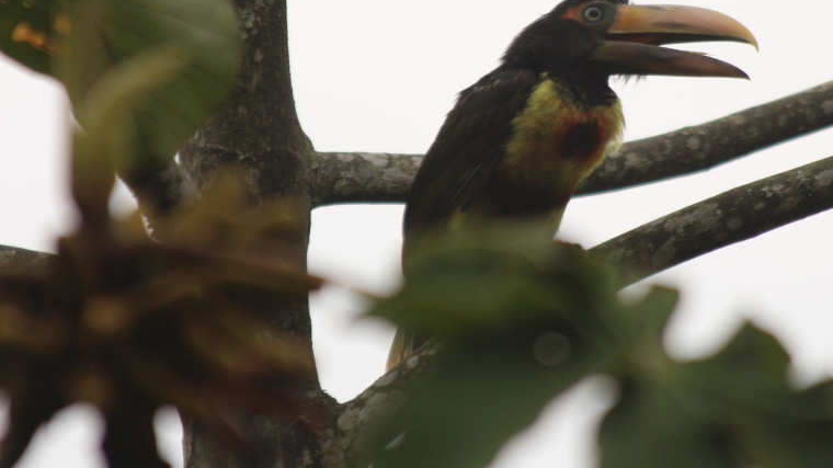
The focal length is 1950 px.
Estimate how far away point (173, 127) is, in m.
0.64
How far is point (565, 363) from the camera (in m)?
0.60
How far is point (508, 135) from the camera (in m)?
1.34
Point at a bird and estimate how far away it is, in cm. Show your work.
Position in the image: (548, 117)
Edge pixels: (389, 356), (689, 7)
Size in the image = sqrt((689 - 389)^2 + (356 - 7)^2) = 460 px
Physical size: about 32.0 cm
Depth = focal length * physical size / size in the image = 1950 * 32.0 / 460 = 135.7 cm
